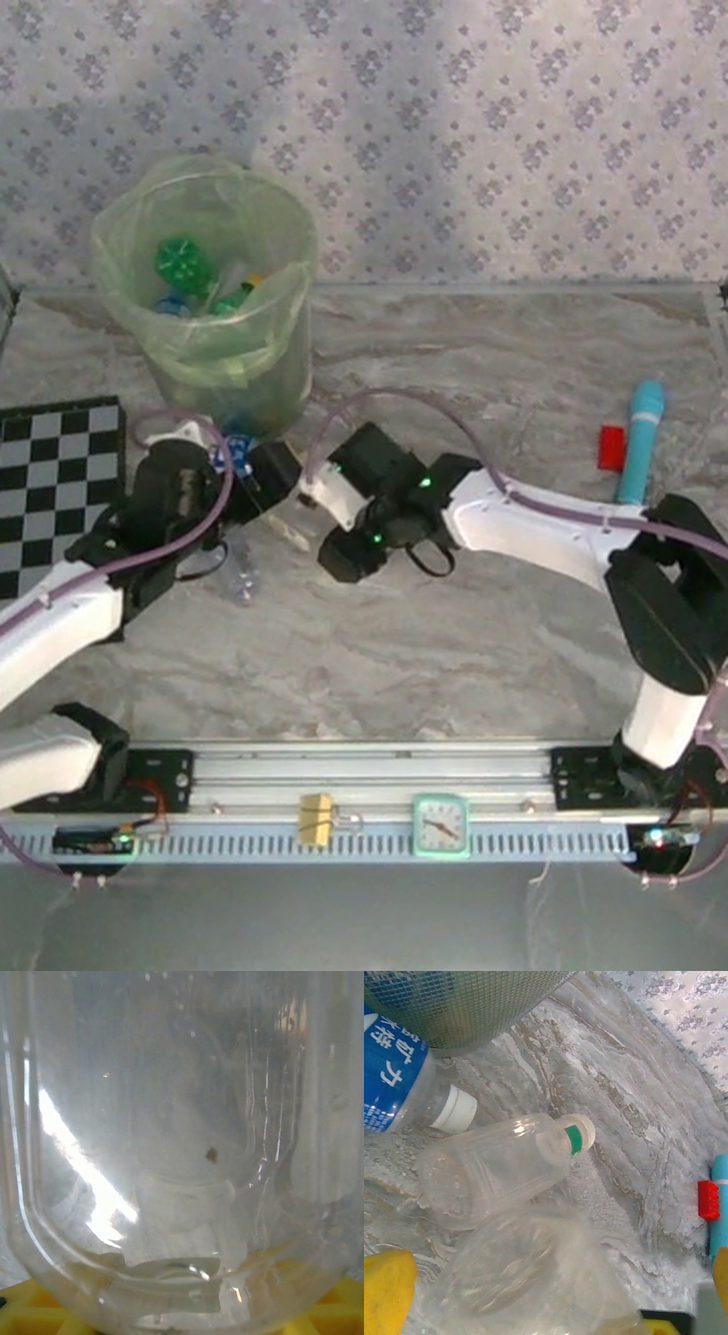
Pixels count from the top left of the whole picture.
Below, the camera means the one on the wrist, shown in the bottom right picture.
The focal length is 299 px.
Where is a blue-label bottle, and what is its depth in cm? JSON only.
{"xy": [374, 1070], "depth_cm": 14.7}
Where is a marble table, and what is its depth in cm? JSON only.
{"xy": [639, 1122], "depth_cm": 43.2}
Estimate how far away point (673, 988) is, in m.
0.519
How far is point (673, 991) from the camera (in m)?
0.524
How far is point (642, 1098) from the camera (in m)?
0.455
